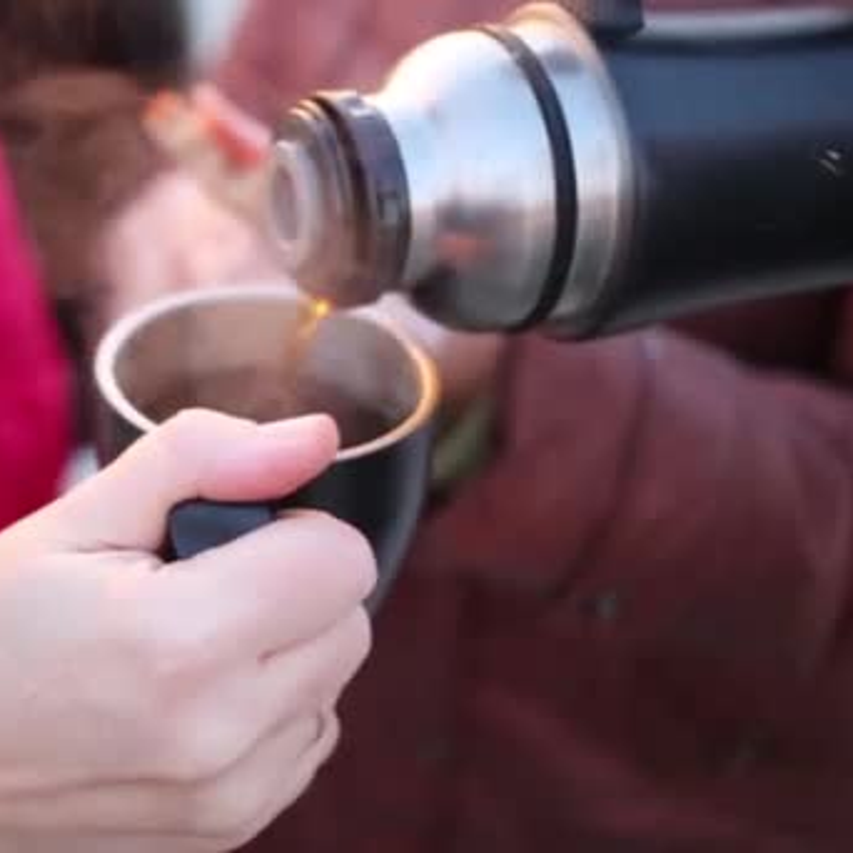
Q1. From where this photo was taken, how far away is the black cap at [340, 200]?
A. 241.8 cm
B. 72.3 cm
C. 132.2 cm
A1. B

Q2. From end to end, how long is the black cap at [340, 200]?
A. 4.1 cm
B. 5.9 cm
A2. B

